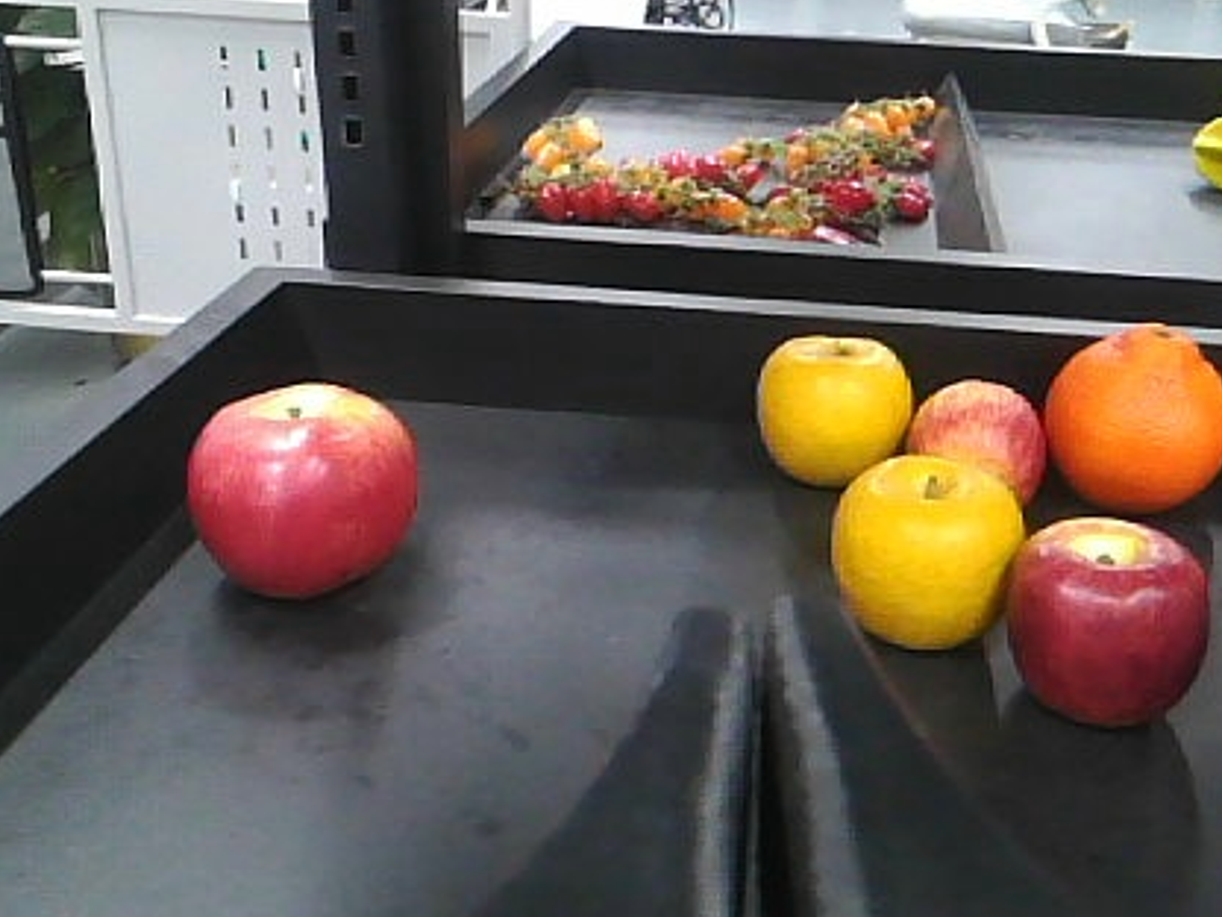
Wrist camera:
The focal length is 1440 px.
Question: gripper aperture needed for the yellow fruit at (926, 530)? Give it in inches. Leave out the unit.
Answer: 3.0

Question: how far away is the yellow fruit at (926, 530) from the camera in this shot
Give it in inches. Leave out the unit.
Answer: 23.6

